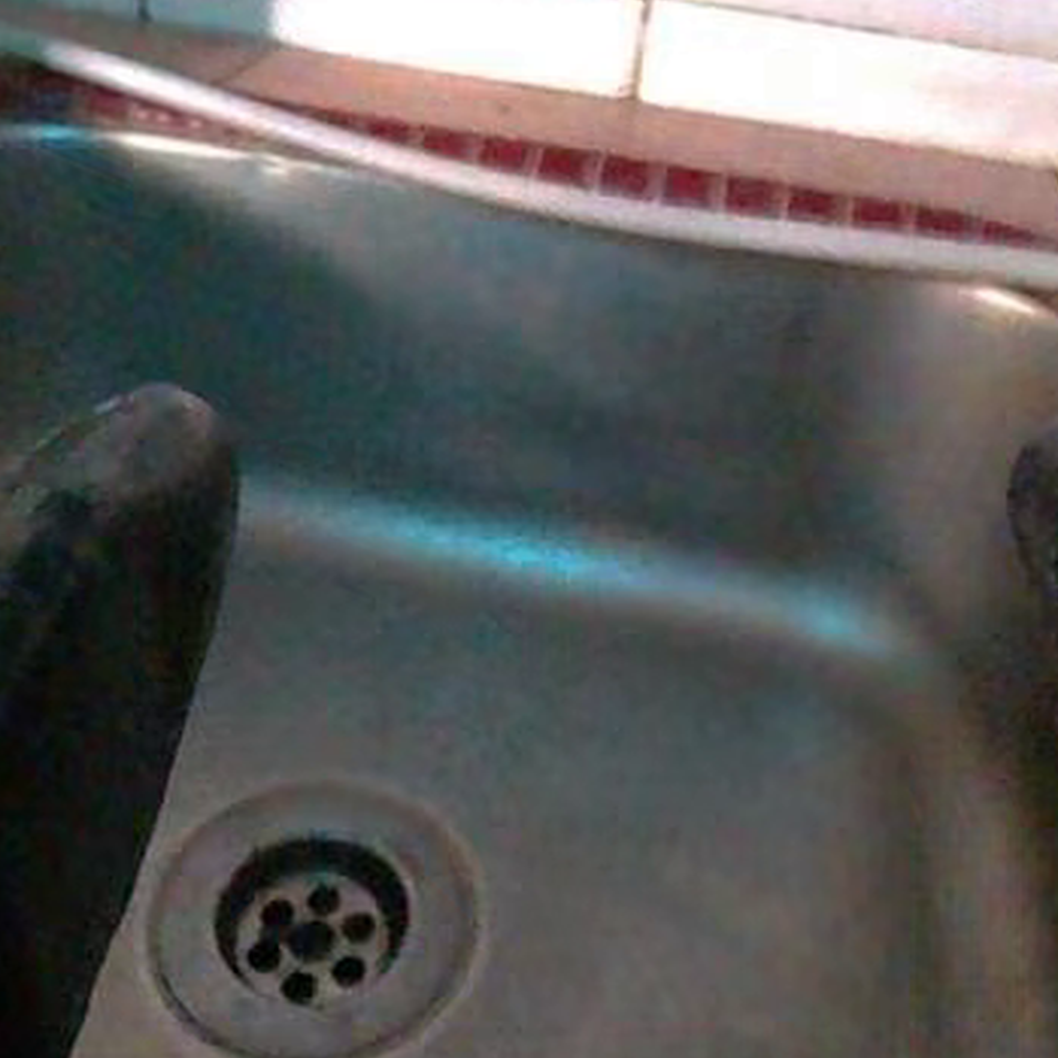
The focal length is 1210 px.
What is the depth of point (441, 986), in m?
0.305
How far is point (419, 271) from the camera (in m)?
0.386
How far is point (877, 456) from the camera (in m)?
0.374
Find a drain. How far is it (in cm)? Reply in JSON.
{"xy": [316, 907], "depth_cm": 33.2}
